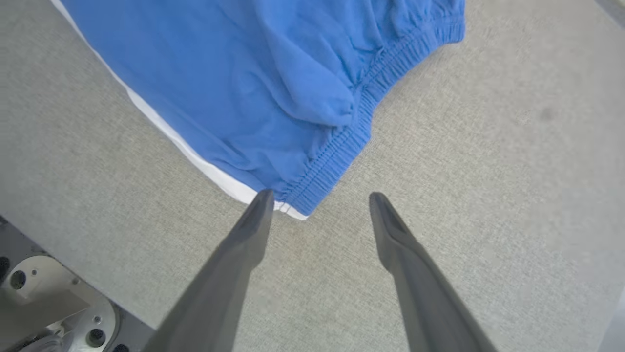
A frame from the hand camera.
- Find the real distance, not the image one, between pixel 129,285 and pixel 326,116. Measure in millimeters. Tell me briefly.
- roughly 165mm
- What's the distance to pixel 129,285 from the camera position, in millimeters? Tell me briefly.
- The depth is 154mm.
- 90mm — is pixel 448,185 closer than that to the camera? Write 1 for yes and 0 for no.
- 0
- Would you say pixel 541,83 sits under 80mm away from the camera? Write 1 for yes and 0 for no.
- 0
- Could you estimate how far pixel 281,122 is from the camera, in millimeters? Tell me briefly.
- Close to 143mm.
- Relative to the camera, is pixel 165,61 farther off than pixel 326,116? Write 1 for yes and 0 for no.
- 1
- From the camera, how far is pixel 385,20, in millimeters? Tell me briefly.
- Approximately 138mm.
